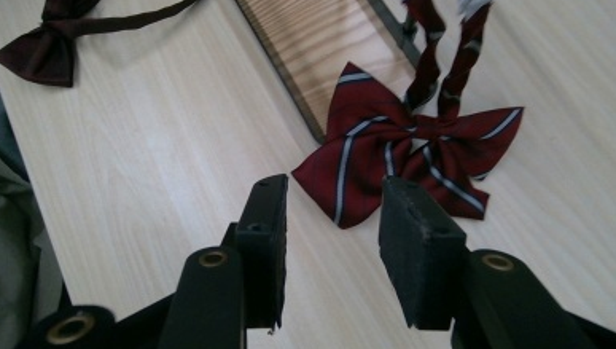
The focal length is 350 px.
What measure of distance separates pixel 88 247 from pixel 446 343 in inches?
11.14

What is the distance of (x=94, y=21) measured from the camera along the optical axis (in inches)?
10.65

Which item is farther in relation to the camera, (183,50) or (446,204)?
(183,50)

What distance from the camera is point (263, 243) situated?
74mm

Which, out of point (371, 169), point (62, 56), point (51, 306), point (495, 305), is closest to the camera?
point (495, 305)

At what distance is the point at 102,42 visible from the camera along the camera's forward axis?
1.004ft

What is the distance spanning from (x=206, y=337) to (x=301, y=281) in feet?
0.704

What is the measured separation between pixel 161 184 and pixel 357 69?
0.177m

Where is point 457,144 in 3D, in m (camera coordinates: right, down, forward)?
(0.103, -0.021, 0.240)

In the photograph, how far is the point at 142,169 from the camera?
0.281 meters

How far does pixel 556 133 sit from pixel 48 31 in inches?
16.53

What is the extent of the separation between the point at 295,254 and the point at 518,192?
17.3cm

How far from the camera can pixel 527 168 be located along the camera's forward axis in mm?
263

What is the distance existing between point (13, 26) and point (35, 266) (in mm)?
234

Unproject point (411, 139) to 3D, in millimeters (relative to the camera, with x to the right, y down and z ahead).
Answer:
(71, -24, 241)

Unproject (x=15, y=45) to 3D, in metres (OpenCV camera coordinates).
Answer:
(-0.249, -0.110, 0.286)

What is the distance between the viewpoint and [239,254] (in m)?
0.072

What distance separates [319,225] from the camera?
0.869 ft

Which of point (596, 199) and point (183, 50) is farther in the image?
point (183, 50)

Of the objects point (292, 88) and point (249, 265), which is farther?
point (292, 88)

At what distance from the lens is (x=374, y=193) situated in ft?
0.815

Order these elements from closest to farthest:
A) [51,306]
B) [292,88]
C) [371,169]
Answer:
1. [371,169]
2. [292,88]
3. [51,306]

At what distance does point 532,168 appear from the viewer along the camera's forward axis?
0.863 feet
